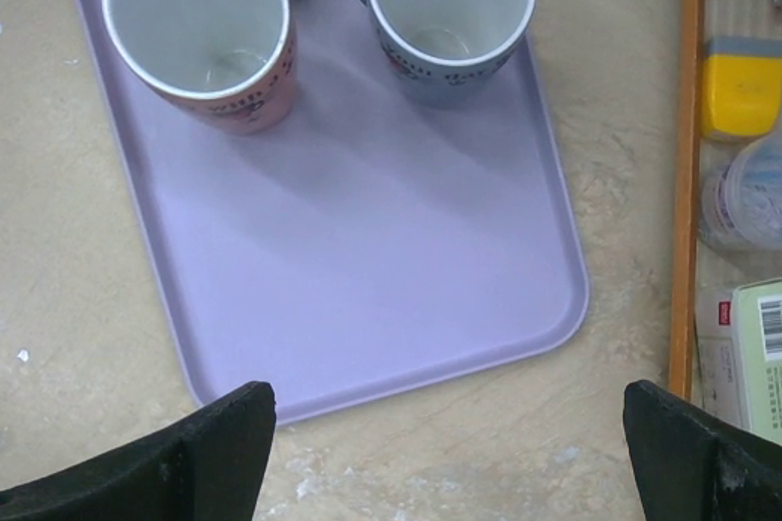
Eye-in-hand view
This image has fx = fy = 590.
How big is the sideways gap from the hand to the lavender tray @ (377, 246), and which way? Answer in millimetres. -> left by 40 mm
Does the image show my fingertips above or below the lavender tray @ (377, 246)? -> below
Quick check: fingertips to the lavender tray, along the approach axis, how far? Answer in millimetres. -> 155 mm
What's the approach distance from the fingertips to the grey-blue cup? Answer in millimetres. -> 245 mm
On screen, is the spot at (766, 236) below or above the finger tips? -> above
